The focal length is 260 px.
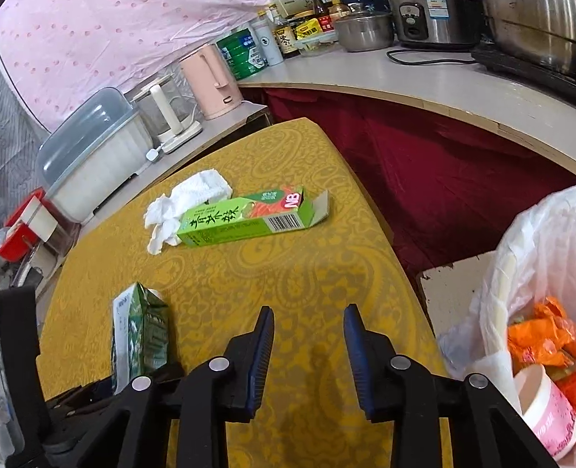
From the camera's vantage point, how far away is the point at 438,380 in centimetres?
6.6

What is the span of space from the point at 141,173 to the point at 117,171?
0.261 ft

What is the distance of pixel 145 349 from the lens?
0.557 feet

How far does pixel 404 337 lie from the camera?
0.15m

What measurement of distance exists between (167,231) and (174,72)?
31.95 inches

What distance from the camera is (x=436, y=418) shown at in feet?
0.15

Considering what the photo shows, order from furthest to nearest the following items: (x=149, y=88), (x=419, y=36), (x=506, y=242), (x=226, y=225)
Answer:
(x=149, y=88)
(x=419, y=36)
(x=226, y=225)
(x=506, y=242)

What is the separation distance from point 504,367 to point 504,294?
48 millimetres

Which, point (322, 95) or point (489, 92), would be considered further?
point (322, 95)

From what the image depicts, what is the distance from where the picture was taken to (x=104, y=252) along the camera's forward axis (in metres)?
0.41

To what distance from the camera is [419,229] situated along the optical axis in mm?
658

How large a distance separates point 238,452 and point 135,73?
1.05 m

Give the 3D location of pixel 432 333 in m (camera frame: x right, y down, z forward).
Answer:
(0.099, 0.068, 0.153)

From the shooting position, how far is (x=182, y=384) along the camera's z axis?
7.2cm

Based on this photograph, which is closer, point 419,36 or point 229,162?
point 229,162

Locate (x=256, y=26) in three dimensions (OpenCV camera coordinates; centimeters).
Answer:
(-13.0, -75.5, 73.2)

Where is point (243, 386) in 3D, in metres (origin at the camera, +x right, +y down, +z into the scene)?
(-0.014, 0.046, 0.070)

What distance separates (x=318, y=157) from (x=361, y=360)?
0.29 m

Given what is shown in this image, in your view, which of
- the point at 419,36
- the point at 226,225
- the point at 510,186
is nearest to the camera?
the point at 226,225

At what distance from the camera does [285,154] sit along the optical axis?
0.36 metres

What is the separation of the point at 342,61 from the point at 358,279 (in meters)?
0.62

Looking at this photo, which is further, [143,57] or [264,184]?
[143,57]

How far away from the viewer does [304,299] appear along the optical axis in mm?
198
